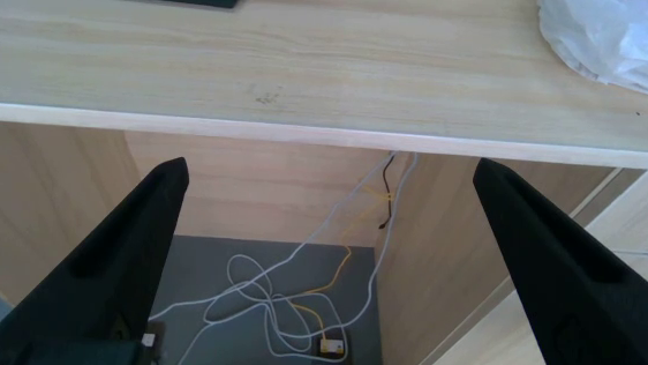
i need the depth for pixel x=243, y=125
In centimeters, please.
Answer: 27.0 cm
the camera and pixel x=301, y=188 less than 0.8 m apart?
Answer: No
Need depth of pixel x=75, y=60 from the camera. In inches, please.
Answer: 11.9 in
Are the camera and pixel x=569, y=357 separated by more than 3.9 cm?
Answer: Yes
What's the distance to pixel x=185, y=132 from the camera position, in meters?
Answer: 0.272 m
